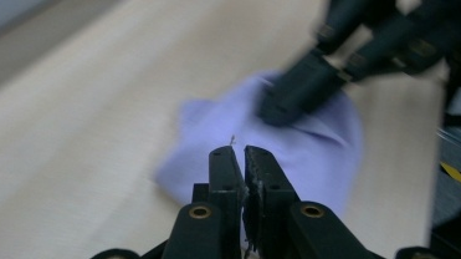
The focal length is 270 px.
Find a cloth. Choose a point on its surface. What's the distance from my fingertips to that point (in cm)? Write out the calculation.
Where the fingertips would meet: at (240, 167), depth ≈ 11.4 cm
Cloth: at (314, 146), depth ≈ 14.7 cm
Ahead = object depth - fingertip depth = 14.7 - 11.4 = 3.3 cm
Right of the fingertips ≈ 4.3 cm
Down from the fingertips ≈ -0.9 cm
Straight-line distance = √(ahead² + right² + down²) = √(3.3² + 4.3² + (-0.9)²) = 5.5 cm
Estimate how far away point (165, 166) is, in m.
0.132
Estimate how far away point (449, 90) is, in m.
0.222
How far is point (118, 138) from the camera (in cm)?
14.1
